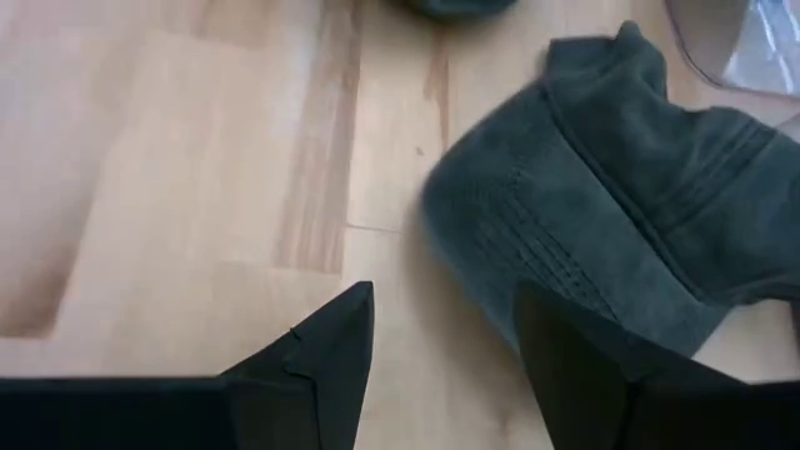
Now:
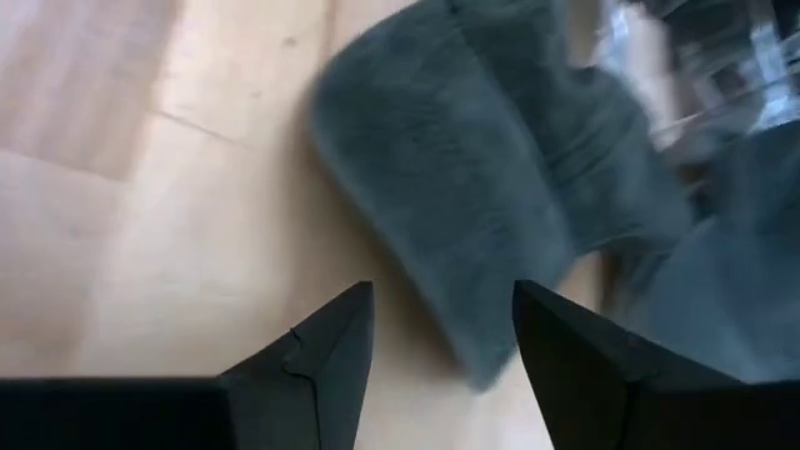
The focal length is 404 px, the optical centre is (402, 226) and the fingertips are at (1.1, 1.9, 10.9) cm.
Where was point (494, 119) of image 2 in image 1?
[574, 186]
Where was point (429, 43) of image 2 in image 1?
[518, 131]
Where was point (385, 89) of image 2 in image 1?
[477, 176]
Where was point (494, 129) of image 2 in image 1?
[576, 194]
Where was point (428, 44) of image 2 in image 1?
[517, 132]
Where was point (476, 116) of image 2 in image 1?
[557, 186]
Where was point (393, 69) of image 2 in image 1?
[485, 159]
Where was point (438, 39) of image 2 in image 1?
[526, 126]
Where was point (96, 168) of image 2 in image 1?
[326, 269]
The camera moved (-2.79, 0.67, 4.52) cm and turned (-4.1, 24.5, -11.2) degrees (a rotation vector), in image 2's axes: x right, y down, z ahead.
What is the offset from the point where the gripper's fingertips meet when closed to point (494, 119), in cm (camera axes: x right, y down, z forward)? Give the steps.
Same point in image 1: (574, 186)
Lens distortion: small
Corrected for the turn = (574, 186) rotated by (4.1, -24.5, 11.2) degrees = (400, 176)
Parallax in x = 400 - 494 = -94 px
Pixels from centre = 400 - 402 = -2 px
Depth = (focal length * move right - pixels from centre * move ahead) / parallax = (404 * (-2.79) - (-2) * 4.52) / (-94) = (-1127.16 - (-9.04)) / (-94) = -1118.12 / (-94) = 11.9 cm
Right of the camera = (x - centre x) * depth / focal length = (494 - 402) * 11.9 / 404 = 2.7 cm
Down from the camera = (y - centre y) * depth / focal length = (119 - 226) * 11.9 / 404 = -3.2 cm
Offset = (right, down, depth) - fingertips = (2.7, -3.2, 11.9) - (1.1, 1.9, 10.9) = (1.6, -5.1, 1.0) cm
Between the fingers? no
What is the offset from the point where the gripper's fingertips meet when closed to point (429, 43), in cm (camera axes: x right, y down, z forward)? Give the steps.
Same point in image 1: (518, 131)
Lens distortion: small
Corrected for the turn = (518, 131) rotated by (4.1, -24.5, 11.2) degrees = (362, 111)
Parallax in y = 111 - 43 = 68 px
Pixels from centre = 111 - 226 = -115 px
Depth = (focal length * move down - pixels from centre * move ahead) / parallax = (404 * 0.67 - (-115) * 4.52) / 68 = (270.68 - (-519.8)) / 68 = 790.48 / 68 = 11.6 cm
Right of the camera = (x - centre x) * depth / focal length = (429 - 402) * 11.6 / 404 = 0.8 cm
Down from the camera = (y - centre y) * depth / focal length = (43 - 226) * 11.6 / 404 = -5.3 cm
Offset = (right, down, depth) - fingertips = (0.8, -5.3, 11.6) - (1.1, 1.9, 10.9) = (-0.3, -7.2, 0.7) cm
Between the fingers? no
